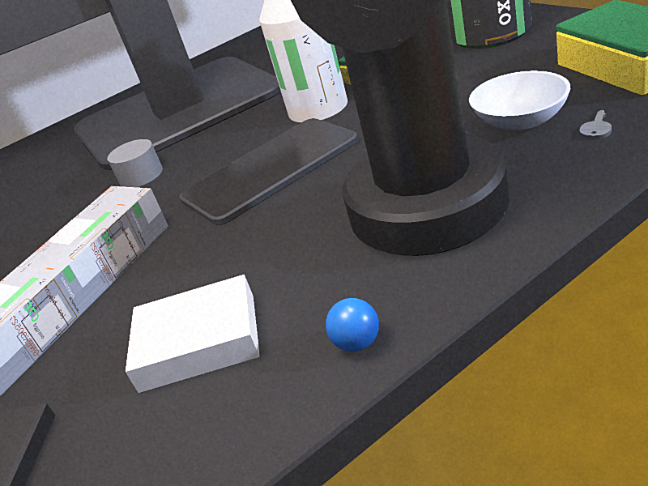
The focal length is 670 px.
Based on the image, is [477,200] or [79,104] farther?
[79,104]

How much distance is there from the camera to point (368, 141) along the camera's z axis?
1.477 ft

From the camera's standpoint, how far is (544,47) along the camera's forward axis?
2.212ft

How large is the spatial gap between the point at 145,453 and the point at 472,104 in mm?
369

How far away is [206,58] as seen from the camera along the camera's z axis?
0.914 meters

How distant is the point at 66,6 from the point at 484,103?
425 mm

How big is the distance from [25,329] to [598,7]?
1.820 ft

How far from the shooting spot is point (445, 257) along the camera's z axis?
0.447 m

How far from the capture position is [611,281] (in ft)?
4.920

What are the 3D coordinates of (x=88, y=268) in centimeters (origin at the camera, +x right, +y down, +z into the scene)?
(-17.5, 1.9, 50.1)

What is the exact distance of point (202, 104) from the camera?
75.4 cm

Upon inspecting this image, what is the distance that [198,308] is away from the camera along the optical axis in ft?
1.427

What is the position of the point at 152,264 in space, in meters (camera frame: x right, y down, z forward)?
(-0.135, 0.017, 0.530)

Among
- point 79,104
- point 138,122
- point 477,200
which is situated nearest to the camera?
point 477,200

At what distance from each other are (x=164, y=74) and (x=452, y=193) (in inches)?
16.21

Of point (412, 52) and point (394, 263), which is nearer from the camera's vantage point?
point (412, 52)

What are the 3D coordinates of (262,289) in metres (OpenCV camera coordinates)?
(-0.043, 0.032, 0.469)

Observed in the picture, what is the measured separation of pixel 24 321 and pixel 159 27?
0.374 meters

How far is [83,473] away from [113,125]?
19.13 inches

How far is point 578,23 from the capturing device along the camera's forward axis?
60.1 cm

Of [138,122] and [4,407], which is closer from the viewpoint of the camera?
[4,407]

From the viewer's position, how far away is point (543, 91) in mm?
575

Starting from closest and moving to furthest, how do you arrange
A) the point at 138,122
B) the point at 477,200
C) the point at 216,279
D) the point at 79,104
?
the point at 477,200 → the point at 216,279 → the point at 138,122 → the point at 79,104
